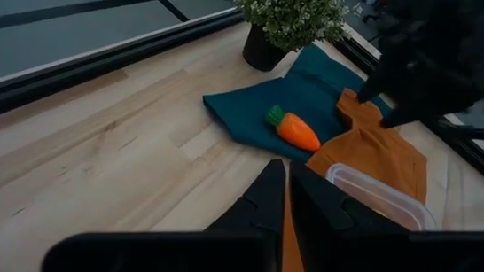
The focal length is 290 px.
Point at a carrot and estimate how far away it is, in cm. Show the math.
Location: (295, 132)
Endpoints: (268, 111), (318, 148)
Apparent size = √((318 - 268)² + (148 - 111)²) = 62 px
Real size ≈ 9.0 cm
Depth = focal length × real size / apparent size = 290 × 9.0 / 62 = 42.1 cm
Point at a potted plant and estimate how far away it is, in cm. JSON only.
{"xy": [289, 1], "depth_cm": 38.2}
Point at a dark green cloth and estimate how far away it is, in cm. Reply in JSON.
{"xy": [305, 92], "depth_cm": 52.1}
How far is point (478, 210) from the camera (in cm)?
56.8
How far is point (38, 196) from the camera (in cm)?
24.9
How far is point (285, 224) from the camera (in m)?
0.341
